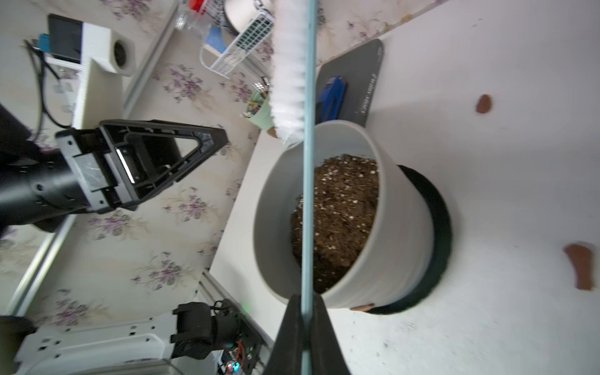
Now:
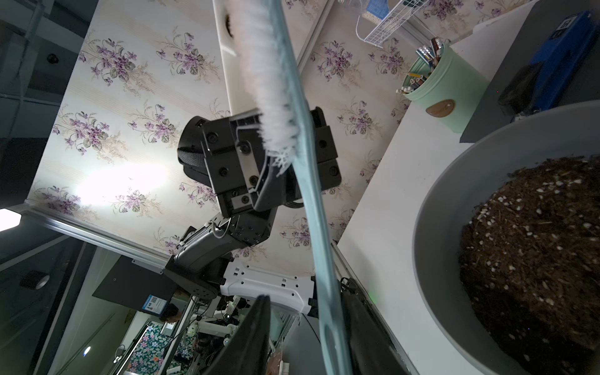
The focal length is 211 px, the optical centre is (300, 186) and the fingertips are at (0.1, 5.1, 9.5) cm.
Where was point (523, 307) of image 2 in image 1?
[323, 258]
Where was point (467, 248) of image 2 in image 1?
[294, 230]
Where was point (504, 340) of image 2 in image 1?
[316, 284]
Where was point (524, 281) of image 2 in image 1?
[322, 239]
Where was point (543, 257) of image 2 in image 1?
[329, 220]
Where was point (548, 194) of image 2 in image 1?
[327, 181]
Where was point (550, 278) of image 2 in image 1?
[332, 233]
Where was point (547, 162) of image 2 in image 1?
[325, 161]
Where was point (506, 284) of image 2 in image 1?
[315, 246]
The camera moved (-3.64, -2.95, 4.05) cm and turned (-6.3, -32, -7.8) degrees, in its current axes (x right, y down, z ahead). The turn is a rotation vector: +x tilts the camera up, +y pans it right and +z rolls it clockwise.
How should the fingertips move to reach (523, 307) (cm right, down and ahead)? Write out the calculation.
In image 1: (323, 258)
Lens distortion: small
Without the rotation = (323, 258) rotated by (6.3, 32, 7.8) degrees = (450, 259)
Shift in x = 450 − 523 = -73 px
Pixels from centre = 450 − 300 = 150 px
Depth = (focal length × move right − pixels from centre × move ahead) / shift = (211 × (-3.64) − 150 × 4.05) / (-73) = (-768.04 − 607.5) / (-73) = -1375.54 / (-73) = 18.8 cm
Right of the camera ≈ 20.0 cm
Down from the camera ≈ 10.1 cm
Offset = (right, down, depth) − fingertips = (20.0, 10.1, 18.8) − (0.1, 5.1, 9.5) = (19.9, 5.0, 9.3) cm
Would closing now pinch that exact spot? no
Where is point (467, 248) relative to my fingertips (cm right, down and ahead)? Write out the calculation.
In image 1: (294, 230)
Lens distortion: small
Without the rotation = (294, 230) rotated by (6.3, 32, 7.8) degrees = (417, 218)
Shift in x = 417 − 467 = -50 px
Pixels from centre = 417 − 300 = 117 px
Depth = (focal length × move right − pixels from centre × move ahead) / shift = (211 × (-3.64) − 117 × 4.05) / (-50) = (-768.04 − 473.85) / (-50) = -1241.89 / (-50) = 24.8 cm
Right of the camera ≈ 19.6 cm
Down from the camera ≈ 6.8 cm
Offset = (right, down, depth) − fingertips = (19.6, 6.8, 24.8) − (0.1, 5.1, 9.5) = (19.5, 1.7, 15.3) cm
Would closing now pinch that exact spot? no
